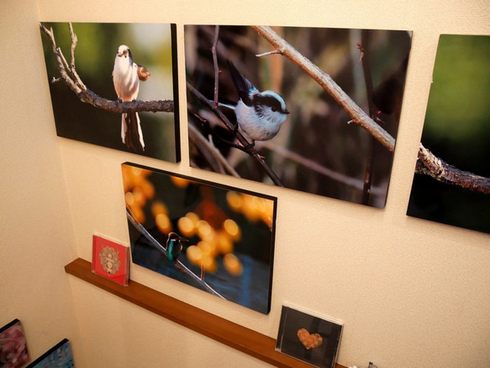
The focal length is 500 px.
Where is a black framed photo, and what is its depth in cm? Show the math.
Pixel: (297, 105)
Endpoints: (187, 87), (397, 122)
Apparent size = √((397 − 187)² + (122 − 87)²) = 213 px
Physical size ≈ 51.0 cm
Distance from the camera = focal length × physical size / apparent size = 500 × 51.0 / 213 = 119.7 cm
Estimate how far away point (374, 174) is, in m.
1.162
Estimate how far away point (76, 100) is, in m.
1.559
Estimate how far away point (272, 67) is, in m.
1.190
